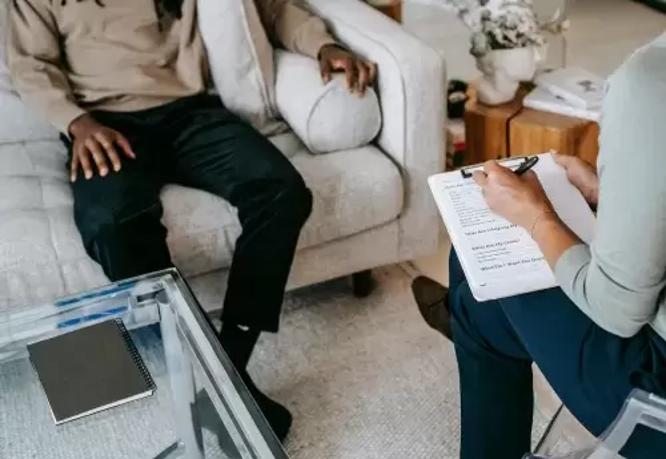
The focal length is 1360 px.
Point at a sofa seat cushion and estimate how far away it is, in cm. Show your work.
Position in the image: (331, 218)
Opposite edges: (171, 234), (400, 176)
Apparent size = sqrt((400 - 171)^2 + (234 - 176)^2) = 236 px
Physical size ≈ 54.4 cm
Distance from the camera = focal length * physical size / apparent size = 1360 * 54.4 / 236 = 313.5 cm
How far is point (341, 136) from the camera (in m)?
3.198
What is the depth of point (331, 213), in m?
3.122
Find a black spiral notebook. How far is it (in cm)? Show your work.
Position in the image: (89, 370)
Opposite edges: (37, 375), (144, 365)
Apparent size = sqrt((144 - 37)^2 + (375 - 365)^2) = 107 px
Physical size ≈ 20.0 cm
Distance from the camera = focal length * physical size / apparent size = 1360 * 20.0 / 107 = 254.2 cm
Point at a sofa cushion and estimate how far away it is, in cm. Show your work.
Position in the image: (324, 107)
Opposite edges: (277, 72), (370, 140)
Apparent size = sqrt((370 - 277)^2 + (140 - 72)^2) = 115 px
Physical size ≈ 27.2 cm
Distance from the camera = focal length * physical size / apparent size = 1360 * 27.2 / 115 = 321.7 cm
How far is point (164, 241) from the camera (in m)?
2.941
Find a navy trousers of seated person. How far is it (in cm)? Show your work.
Position in the image: (209, 169)
Opposite edges: (65, 140), (295, 249)
Apparent size = sqrt((295 - 65)^2 + (249 - 140)^2) = 255 px
Physical size ≈ 55.6 cm
Distance from the camera = focal length * physical size / apparent size = 1360 * 55.6 / 255 = 296.5 cm
